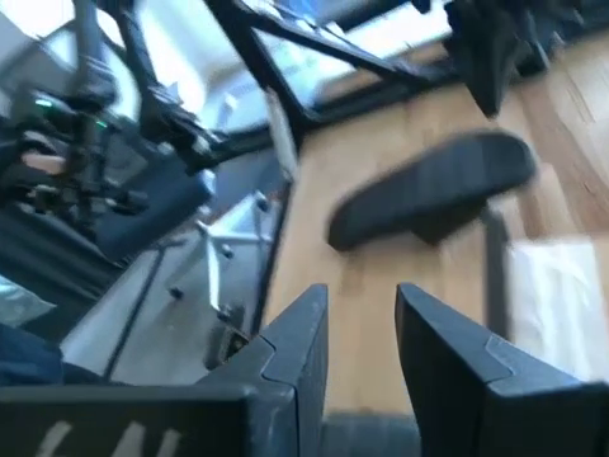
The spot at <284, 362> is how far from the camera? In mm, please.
65 millimeters
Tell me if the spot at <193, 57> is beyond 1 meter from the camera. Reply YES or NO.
YES
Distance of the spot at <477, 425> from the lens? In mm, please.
60 millimeters
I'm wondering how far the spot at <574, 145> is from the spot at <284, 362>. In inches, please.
20.1 inches
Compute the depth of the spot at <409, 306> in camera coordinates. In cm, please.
9.0 centimeters
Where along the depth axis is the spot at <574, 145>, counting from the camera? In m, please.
0.451 meters
